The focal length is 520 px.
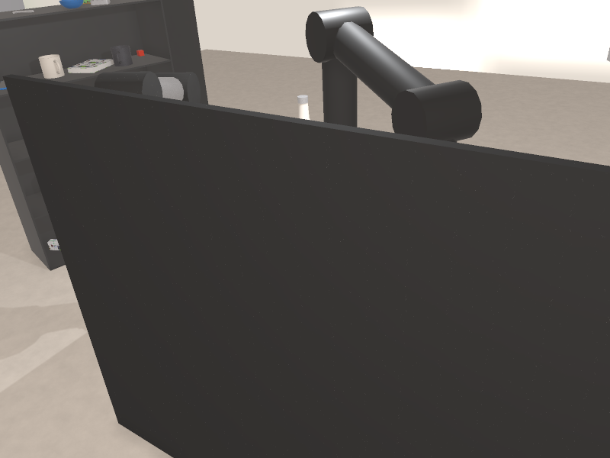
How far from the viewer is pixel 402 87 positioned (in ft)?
3.071

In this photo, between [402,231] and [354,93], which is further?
[354,93]

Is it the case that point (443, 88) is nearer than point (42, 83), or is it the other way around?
point (443, 88)

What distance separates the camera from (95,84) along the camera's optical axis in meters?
1.070

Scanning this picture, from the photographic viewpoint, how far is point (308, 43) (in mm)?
1177

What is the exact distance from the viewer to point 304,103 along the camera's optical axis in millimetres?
1478

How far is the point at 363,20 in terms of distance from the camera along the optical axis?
1.121 metres

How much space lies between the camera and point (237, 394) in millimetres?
1220

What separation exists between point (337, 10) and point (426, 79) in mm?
311

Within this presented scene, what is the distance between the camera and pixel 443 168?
2.225ft

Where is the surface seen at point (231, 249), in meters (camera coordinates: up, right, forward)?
(-0.038, -0.140, 0.993)

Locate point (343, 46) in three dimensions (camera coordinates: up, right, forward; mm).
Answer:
(376, 80, 1077)

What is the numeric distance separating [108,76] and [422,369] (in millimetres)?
837

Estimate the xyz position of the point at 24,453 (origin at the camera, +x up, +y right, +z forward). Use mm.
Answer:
(-706, -881, 1641)

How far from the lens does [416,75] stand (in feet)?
3.099

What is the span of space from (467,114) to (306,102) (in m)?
0.676

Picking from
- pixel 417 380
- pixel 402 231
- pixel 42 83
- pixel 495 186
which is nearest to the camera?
pixel 495 186

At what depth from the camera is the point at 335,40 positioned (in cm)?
110.2

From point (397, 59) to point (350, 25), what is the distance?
0.557 feet

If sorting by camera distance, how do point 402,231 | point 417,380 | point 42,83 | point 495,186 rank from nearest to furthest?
point 495,186 → point 402,231 → point 417,380 → point 42,83

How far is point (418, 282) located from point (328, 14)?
0.634m

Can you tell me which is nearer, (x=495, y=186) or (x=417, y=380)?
(x=495, y=186)

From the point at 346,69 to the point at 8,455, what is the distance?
155.3cm
